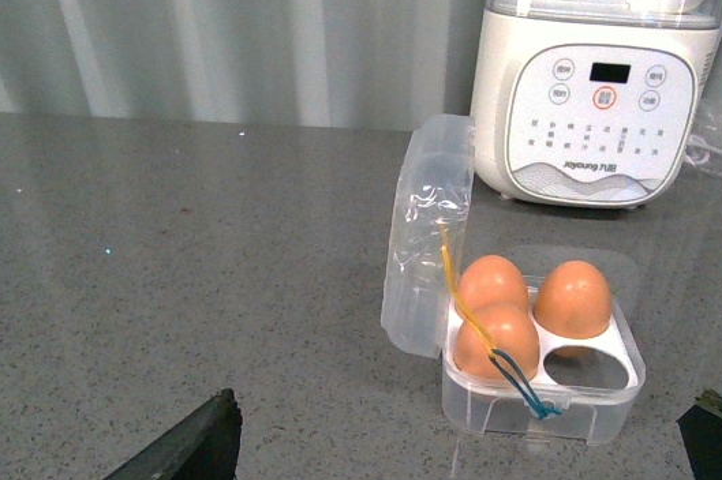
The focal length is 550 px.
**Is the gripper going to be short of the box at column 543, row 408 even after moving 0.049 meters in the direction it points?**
Yes.

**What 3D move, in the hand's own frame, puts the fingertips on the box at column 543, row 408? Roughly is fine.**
Right 0.05 meters, down 0.10 meters, forward 0.11 meters.

